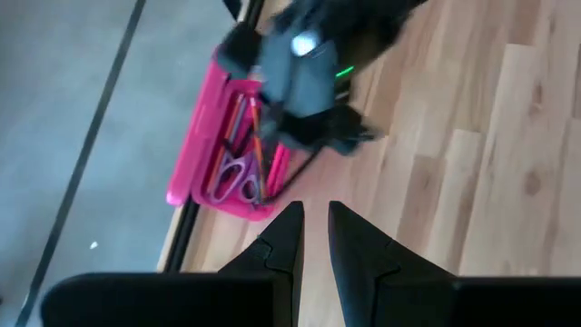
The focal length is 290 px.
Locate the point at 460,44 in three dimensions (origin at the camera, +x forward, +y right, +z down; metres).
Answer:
(0.452, 0.261, -0.188)

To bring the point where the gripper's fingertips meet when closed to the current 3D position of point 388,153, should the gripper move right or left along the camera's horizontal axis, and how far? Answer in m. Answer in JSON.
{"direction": "right", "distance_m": 0.137}

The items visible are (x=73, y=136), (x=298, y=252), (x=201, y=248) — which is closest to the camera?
(x=298, y=252)

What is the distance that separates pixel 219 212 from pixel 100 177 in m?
1.444

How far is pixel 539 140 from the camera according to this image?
40.1cm

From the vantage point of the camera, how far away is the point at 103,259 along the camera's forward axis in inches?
58.95

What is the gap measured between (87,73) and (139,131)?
23.43 inches

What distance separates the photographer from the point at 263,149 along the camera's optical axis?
0.484m

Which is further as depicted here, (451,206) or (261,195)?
(261,195)

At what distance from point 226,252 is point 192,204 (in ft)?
0.324

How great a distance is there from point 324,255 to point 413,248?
128 millimetres

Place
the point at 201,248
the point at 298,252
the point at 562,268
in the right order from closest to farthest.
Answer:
the point at 298,252 → the point at 562,268 → the point at 201,248

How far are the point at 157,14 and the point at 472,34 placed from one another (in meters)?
1.828

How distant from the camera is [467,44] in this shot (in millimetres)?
449

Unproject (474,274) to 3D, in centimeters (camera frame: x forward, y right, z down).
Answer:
(39.0, 24.4, 14.6)

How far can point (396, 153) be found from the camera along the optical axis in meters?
0.445

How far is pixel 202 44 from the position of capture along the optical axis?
1.613m

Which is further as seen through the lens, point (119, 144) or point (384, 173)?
point (119, 144)

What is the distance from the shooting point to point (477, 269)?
15.39 inches

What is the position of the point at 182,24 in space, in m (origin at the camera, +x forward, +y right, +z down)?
(1.680, -0.635, -0.816)

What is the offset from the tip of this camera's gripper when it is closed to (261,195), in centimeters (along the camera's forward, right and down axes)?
(36.0, -5.9, 2.8)

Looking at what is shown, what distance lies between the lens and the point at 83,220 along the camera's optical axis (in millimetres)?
1577

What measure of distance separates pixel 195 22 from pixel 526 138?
67.49 inches

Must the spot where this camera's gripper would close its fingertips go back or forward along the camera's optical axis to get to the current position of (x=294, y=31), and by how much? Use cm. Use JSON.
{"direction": "forward", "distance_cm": 8.3}

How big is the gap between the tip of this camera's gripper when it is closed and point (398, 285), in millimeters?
57

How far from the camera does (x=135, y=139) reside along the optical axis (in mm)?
1595

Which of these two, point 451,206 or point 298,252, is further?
point 451,206
